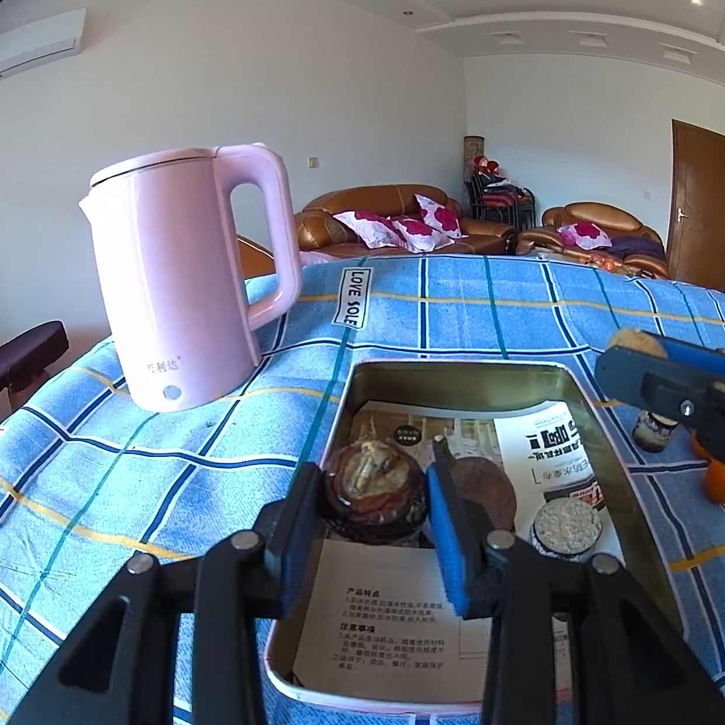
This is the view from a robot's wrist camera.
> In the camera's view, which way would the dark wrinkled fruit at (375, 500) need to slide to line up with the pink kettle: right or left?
left
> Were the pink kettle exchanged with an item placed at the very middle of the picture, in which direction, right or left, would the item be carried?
left
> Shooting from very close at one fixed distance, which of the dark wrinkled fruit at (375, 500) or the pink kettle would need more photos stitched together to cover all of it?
the pink kettle
